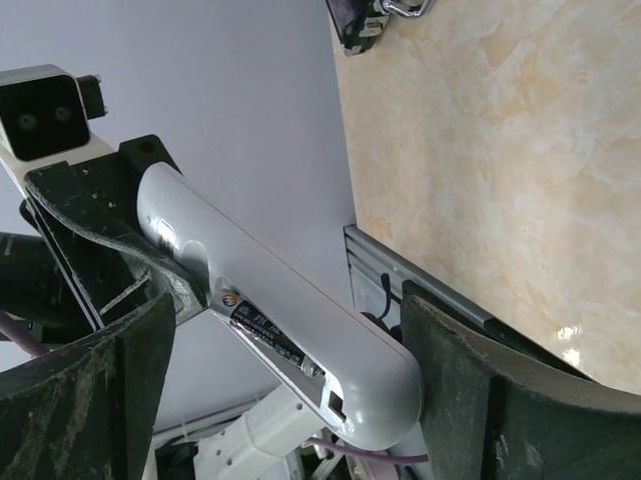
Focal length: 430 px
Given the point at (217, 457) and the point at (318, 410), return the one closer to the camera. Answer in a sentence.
The point at (318, 410) is the nearer one.

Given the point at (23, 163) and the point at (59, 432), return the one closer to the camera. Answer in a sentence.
The point at (59, 432) is the nearer one.

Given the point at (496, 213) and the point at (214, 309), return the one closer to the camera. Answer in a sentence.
The point at (214, 309) is the nearer one.

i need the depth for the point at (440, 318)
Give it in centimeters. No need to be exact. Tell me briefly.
Approximately 12 centimeters.

